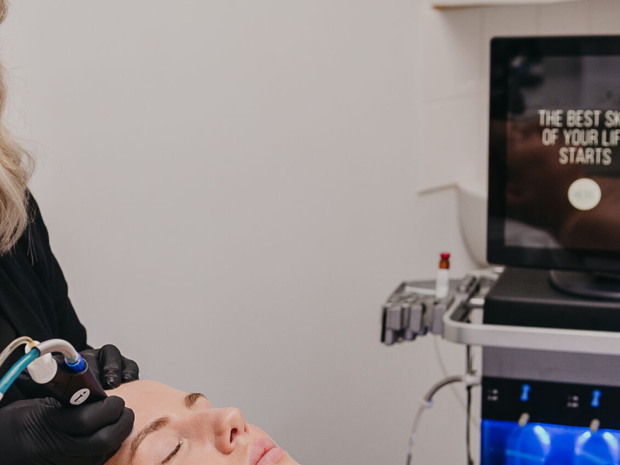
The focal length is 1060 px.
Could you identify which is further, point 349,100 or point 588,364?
point 349,100

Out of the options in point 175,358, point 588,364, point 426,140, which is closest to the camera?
point 588,364

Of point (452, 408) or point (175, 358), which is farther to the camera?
point (452, 408)

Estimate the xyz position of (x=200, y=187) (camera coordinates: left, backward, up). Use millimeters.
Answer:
(223, -2159, 91)

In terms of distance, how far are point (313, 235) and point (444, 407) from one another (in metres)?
0.68

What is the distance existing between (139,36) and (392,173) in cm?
77

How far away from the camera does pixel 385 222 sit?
8.35 ft

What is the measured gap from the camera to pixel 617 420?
5.68ft

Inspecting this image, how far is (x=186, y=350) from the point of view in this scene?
2.18m

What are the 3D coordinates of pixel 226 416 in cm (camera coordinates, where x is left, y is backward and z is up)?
(10, -127, -22)

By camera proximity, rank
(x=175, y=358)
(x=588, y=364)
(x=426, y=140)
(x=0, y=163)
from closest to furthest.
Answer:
(x=0, y=163) < (x=588, y=364) < (x=175, y=358) < (x=426, y=140)

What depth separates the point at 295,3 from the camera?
89.8 inches

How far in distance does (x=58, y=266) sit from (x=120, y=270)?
49 cm

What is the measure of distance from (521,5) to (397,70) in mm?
385

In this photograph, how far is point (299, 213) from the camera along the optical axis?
93.0 inches

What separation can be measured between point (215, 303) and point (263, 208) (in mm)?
231

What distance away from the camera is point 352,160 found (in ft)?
8.03

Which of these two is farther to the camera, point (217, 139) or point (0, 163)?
point (217, 139)

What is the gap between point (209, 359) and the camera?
2222 millimetres

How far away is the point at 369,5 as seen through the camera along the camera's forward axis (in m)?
2.42

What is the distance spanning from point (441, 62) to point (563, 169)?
88cm

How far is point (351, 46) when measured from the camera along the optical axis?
2.40 m

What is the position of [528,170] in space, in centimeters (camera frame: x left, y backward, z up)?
(-35, -178, 10)
